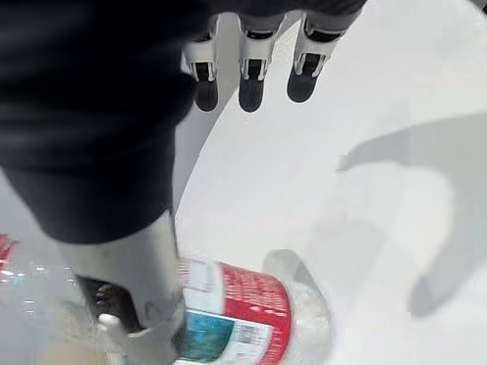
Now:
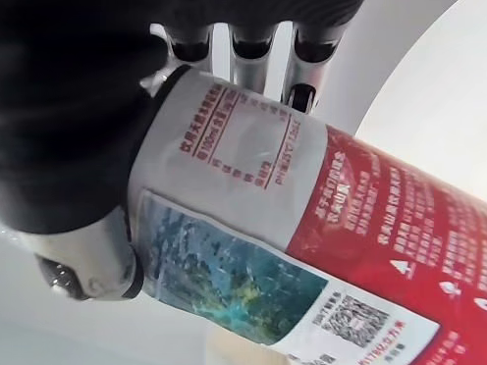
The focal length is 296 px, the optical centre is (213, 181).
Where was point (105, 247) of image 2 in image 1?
moved
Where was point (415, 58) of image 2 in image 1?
hidden
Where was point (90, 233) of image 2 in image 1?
moved
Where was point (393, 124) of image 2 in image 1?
[234, 152]
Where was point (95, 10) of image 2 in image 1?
on the gripper
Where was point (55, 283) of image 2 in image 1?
on the gripper
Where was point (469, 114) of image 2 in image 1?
[289, 154]
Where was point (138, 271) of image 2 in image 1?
on the gripper
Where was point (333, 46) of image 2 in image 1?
on the gripper
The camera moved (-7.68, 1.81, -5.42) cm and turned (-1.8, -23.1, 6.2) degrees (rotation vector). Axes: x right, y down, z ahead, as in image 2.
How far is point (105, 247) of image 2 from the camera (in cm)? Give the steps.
In image 1: it moved, so can't triangulate
Estimated depth ≈ 7.3 cm
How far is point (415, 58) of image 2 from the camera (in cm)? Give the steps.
In image 1: hidden, so can't triangulate
Estimated depth ≈ 44.5 cm
